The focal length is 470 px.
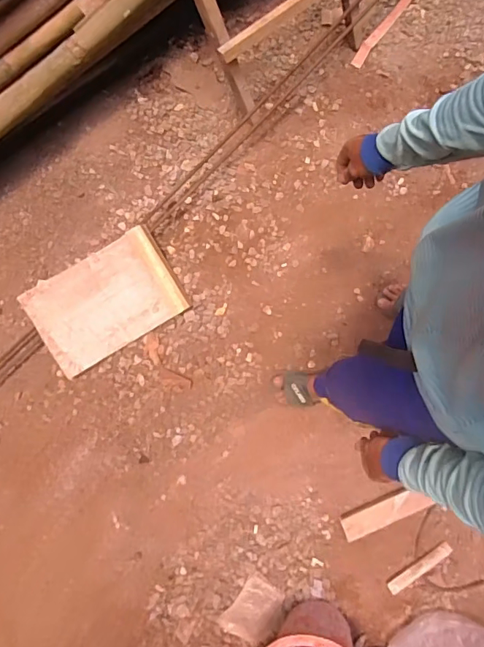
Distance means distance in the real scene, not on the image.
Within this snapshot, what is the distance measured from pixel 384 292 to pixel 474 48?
2.654 ft

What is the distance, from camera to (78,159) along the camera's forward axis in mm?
1633

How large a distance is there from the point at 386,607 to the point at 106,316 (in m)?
1.186

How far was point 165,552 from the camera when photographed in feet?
5.249

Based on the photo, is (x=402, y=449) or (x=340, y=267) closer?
(x=402, y=449)

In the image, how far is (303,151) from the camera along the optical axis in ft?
4.728

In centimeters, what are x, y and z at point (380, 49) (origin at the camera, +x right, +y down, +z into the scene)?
(44.3, -88.0, 133.4)

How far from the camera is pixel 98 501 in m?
1.641

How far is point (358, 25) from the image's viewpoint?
4.270 feet

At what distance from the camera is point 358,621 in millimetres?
1461

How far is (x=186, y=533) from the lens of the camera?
1.582 meters

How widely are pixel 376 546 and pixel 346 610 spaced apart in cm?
20.0

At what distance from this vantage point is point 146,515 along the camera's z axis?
1616mm

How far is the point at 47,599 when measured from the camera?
65.50 inches

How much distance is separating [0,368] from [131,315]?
1.641ft

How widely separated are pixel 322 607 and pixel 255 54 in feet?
5.569

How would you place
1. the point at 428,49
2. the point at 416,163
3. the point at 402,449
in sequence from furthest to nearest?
the point at 428,49
the point at 402,449
the point at 416,163

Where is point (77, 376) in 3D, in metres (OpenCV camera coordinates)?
(-0.520, 0.153, 1.635)

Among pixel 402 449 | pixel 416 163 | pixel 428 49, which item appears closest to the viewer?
pixel 416 163

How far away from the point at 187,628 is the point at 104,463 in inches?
21.59

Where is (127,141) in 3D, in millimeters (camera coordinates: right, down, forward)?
(-387, -634, 1583)

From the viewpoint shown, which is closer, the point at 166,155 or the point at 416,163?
the point at 416,163

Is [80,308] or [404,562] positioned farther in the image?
[80,308]
